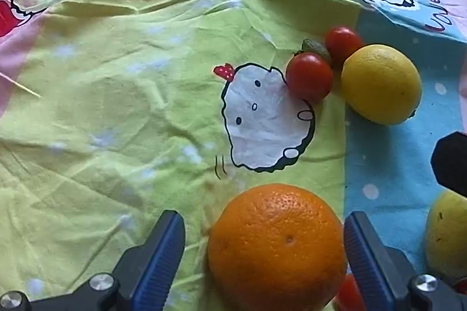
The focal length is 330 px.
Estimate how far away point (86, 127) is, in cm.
17.6
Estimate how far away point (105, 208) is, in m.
0.151
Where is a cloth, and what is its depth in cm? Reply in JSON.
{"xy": [74, 92], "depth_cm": 18.5}
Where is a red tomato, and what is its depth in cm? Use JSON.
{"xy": [307, 72], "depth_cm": 21.1}
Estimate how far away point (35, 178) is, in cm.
15.5
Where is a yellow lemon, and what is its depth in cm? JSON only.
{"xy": [382, 84], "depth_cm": 19.6}
